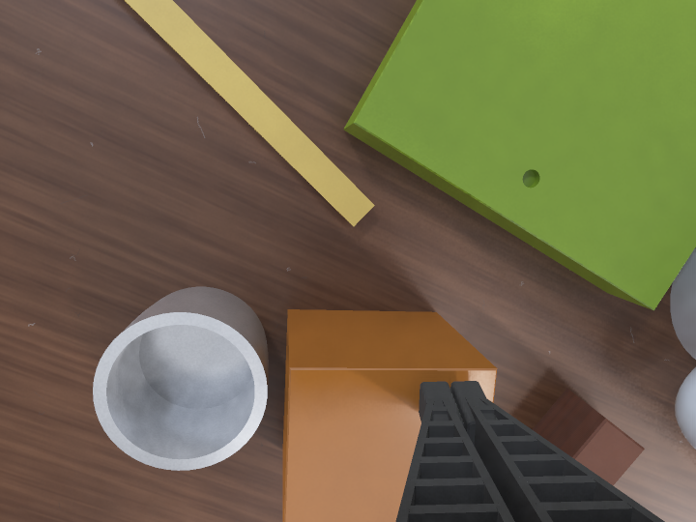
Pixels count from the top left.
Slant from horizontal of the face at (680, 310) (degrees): 90
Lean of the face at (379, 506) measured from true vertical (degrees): 90
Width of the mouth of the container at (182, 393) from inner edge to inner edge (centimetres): 5
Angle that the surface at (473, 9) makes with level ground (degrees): 0
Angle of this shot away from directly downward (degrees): 13
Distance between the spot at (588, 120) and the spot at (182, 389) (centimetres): 18
